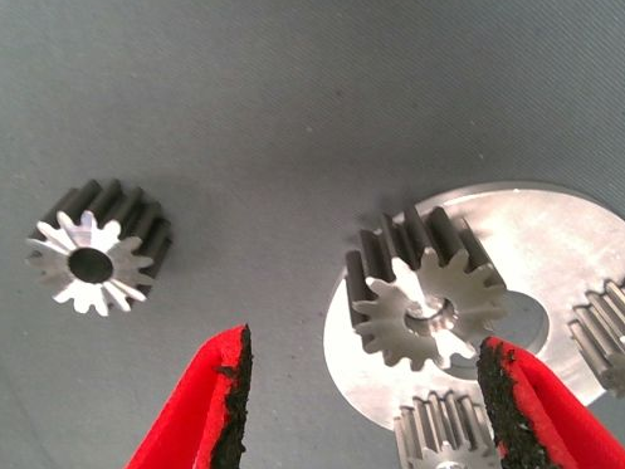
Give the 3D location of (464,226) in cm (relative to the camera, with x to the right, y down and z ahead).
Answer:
(5.4, -0.3, 17.4)

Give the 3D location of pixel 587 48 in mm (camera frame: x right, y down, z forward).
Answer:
(88, -60, 155)

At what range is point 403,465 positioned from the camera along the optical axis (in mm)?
218

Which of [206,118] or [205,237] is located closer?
[206,118]

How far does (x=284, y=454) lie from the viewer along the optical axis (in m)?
0.261

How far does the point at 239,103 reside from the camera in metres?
0.164

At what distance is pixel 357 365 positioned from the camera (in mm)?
220

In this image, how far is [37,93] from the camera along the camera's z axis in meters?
0.163

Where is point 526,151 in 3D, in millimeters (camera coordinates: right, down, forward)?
(76, -29, 172)

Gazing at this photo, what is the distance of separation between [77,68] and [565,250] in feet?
0.601

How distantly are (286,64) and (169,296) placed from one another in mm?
106

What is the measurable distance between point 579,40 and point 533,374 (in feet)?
0.398

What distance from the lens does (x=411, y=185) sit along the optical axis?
7.04 inches

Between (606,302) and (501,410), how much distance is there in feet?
0.439

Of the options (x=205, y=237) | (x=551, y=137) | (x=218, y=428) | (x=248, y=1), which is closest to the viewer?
(x=218, y=428)

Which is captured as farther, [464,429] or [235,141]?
[464,429]

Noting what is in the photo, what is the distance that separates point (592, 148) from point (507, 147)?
0.031 metres

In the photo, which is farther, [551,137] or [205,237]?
[205,237]

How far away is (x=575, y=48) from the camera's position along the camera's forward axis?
155 mm

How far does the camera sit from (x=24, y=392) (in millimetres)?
235

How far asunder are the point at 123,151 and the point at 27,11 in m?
0.050

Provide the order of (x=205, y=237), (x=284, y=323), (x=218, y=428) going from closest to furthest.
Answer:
1. (x=218, y=428)
2. (x=205, y=237)
3. (x=284, y=323)

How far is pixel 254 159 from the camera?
17.4 centimetres
